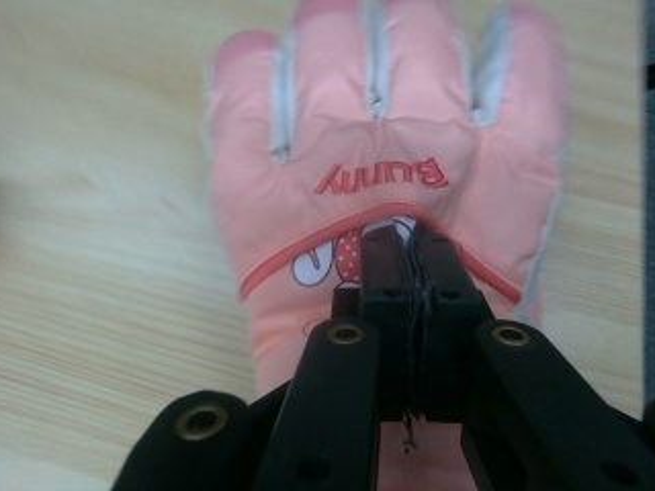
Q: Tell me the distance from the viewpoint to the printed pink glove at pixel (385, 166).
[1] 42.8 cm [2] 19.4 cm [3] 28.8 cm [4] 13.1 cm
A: 4
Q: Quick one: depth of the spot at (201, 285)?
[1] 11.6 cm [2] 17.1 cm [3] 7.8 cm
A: 2
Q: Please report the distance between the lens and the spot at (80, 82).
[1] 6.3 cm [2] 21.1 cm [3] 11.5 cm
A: 2
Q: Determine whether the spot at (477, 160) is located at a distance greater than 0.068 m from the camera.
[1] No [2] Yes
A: 2
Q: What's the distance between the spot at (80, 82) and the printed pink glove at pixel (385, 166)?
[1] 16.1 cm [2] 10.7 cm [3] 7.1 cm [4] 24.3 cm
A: 1
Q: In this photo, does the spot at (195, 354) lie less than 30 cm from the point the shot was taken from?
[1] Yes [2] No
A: 1
